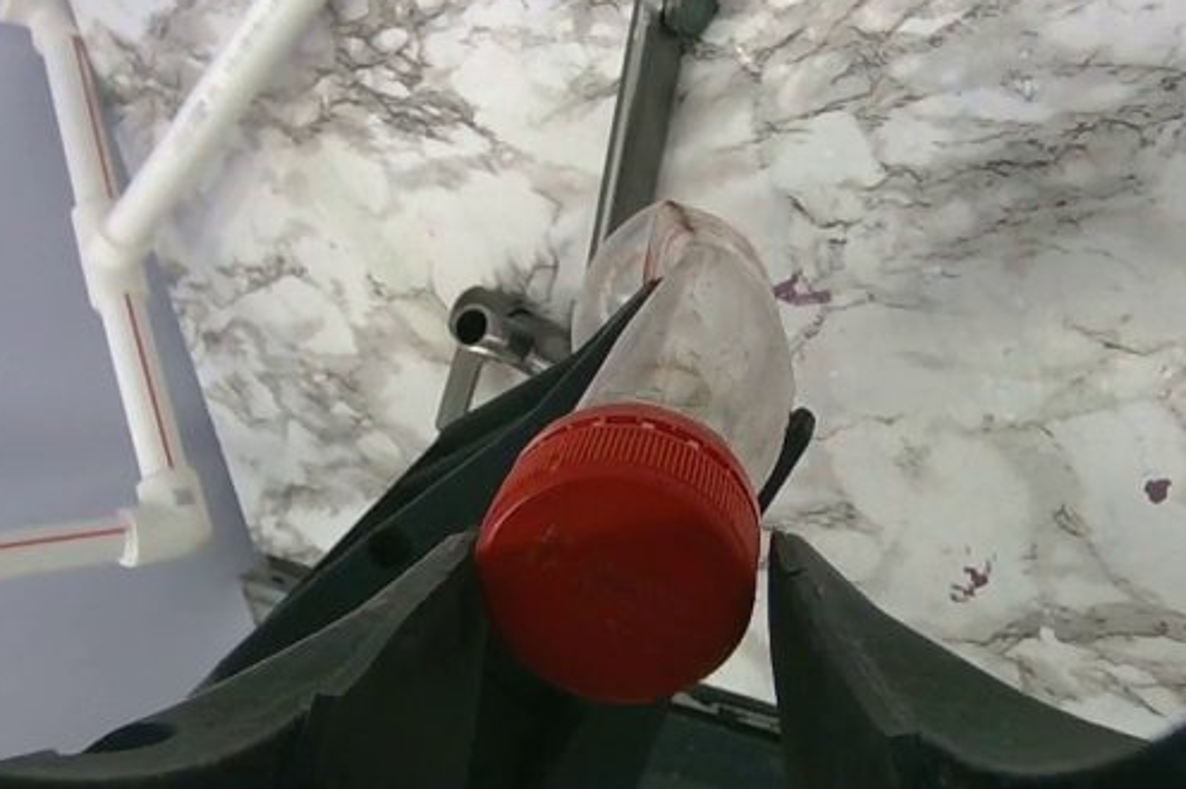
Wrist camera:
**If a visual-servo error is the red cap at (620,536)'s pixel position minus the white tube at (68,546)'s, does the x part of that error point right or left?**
right

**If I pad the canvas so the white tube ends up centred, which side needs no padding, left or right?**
right

